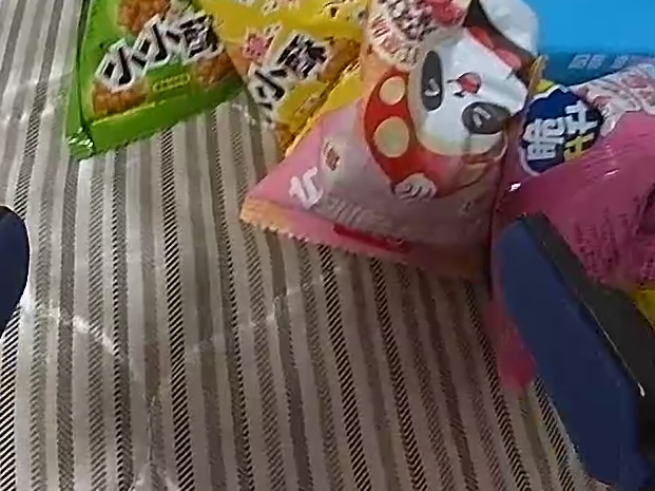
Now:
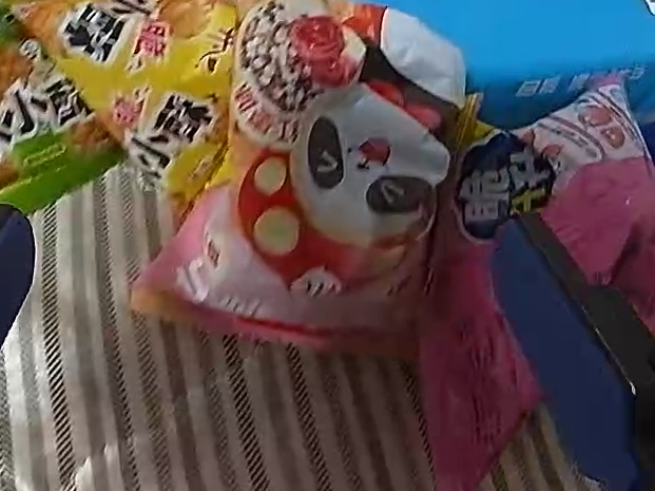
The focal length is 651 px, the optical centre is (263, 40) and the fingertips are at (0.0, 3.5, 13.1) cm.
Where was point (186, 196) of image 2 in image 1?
[290, 128]
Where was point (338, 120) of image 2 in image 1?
[443, 55]
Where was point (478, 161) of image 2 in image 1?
[540, 110]
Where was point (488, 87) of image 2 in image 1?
[552, 52]
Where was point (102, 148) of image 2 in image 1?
[221, 82]
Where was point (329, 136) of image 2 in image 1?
[435, 67]
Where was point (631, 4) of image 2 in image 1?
out of view
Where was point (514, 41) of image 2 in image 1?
[572, 19]
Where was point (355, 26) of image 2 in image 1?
out of view
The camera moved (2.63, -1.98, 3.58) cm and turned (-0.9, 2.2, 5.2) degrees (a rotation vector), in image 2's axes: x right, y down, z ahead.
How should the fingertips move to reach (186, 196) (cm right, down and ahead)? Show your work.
Match in image 1: (290, 128)
Lens distortion: small
Without the rotation = (290, 128) rotated by (0.9, -2.2, -5.2) degrees = (272, 116)
Disparity in x = 272 - 186 = 86 px
Pixels from centre = 272 - 263 = 9 px
Depth = (focal length * move right - pixels from centre * move ahead) / disparity = (651 * 2.63 - 9 * 3.58) / 86 = (1712.13 - 32.22) / 86 = 1679.91 / 86 = 19.5 cm
Right of the camera ~ -2.4 cm
Down from the camera ~ 4.8 cm
From the fingertips = (right, down, depth) - fingertips = (-2.4, 4.8, 19.5) - (0.0, 3.5, 13.1) = (-2.4, 1.3, 6.4) cm
Would the fingertips close on that exact spot? no
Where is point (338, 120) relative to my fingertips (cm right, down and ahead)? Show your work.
Match in image 1: (443, 55)
Lens distortion: small
Without the rotation = (443, 55) rotated by (0.9, -2.2, -5.2) degrees = (417, 30)
Disparity in y = 30 - 120 = -90 px
Pixels from centre = 30 - 40 = -10 px
Depth = (focal length * move down - pixels from centre * move ahead) / disparity = (651 * (-1.98) - (-10) * 3.58) / (-90) = (-1288.98 - (-35.8)) / (-90) = -1253.18 / (-90) = 13.9 cm
Right of the camera = (x - centre x) * depth / focal length = (338 - 263) * 13.9 / 651 = 1.6 cm
Down from the camera = (y - centre y) * depth / focal length = (120 - 40) * 13.9 / 651 = 1.7 cm
From the fingertips = (right, down, depth) - fingertips = (1.6, 1.7, 13.9) - (0.0, 3.5, 13.1) = (1.6, -1.8, 0.8) cm
Would the fingertips close on that exact spot? maybe
